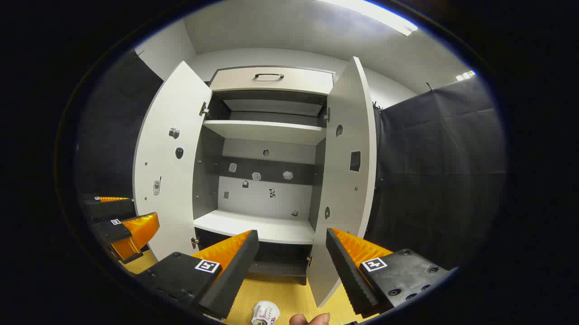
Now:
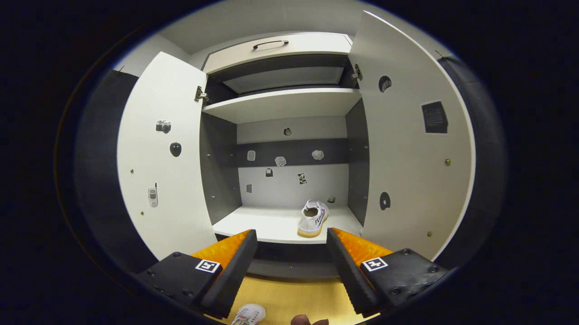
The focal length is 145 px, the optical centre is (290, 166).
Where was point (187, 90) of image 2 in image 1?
[195, 105]
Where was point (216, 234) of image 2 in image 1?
[195, 228]
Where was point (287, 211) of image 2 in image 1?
[256, 218]
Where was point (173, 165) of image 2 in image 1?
[175, 165]
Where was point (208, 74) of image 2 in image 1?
[213, 91]
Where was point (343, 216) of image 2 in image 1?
[303, 227]
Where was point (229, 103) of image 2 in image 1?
[225, 123]
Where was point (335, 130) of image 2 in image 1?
[306, 157]
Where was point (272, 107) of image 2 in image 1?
[258, 132]
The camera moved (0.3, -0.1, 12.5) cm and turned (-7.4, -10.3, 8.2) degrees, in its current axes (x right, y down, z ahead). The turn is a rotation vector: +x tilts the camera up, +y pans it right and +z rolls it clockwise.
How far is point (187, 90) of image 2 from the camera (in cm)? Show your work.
Match in image 1: (195, 105)
Lens distortion: too large to triangulate
Depth by eye ≈ 27.8 cm
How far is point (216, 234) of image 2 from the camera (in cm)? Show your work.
Match in image 1: (195, 228)
Lens distortion: too large to triangulate
Depth by eye ≈ 40.3 cm
